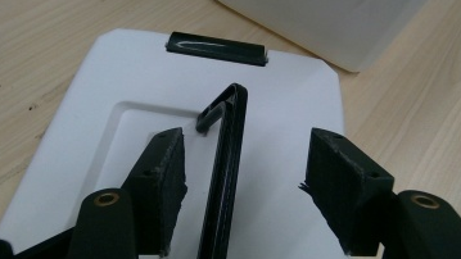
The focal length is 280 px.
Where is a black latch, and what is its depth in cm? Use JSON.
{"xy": [217, 46], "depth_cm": 18.9}
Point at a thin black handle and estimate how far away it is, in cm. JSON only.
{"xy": [226, 169], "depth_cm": 8.8}
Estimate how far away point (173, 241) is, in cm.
14.0
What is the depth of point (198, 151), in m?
0.162
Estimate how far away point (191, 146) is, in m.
0.163
